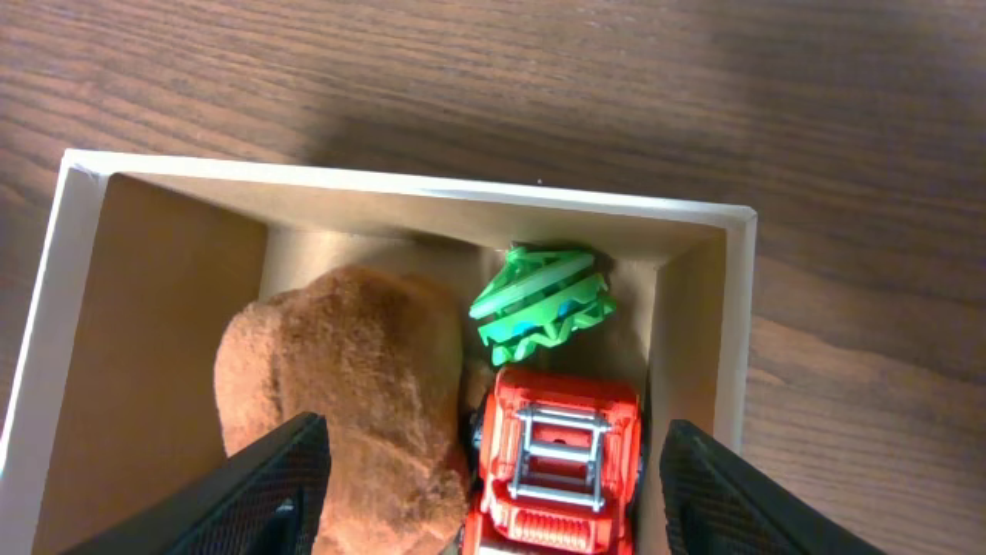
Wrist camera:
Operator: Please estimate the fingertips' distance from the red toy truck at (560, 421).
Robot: approx 64 millimeters
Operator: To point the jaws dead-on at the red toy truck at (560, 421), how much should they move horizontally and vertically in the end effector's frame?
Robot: Shift 22 millimeters right and 34 millimeters down.
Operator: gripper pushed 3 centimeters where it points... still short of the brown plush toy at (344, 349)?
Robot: yes
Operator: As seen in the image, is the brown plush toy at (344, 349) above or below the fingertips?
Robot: The brown plush toy at (344, 349) appears above the fingertips in the image.
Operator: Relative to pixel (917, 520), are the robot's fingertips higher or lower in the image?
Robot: The robot's fingertips are higher in the image.
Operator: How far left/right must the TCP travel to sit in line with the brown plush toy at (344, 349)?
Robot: 42 millimeters left, more or less.
